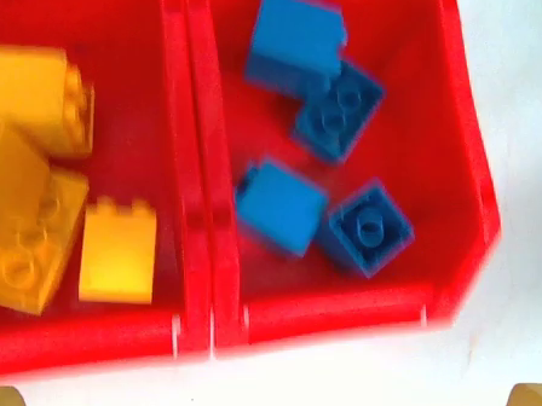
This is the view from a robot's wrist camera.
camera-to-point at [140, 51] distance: 25.8 cm.
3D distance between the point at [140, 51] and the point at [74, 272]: 12.2 cm.
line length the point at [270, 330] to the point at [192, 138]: 8.9 cm.
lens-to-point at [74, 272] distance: 22.4 cm.
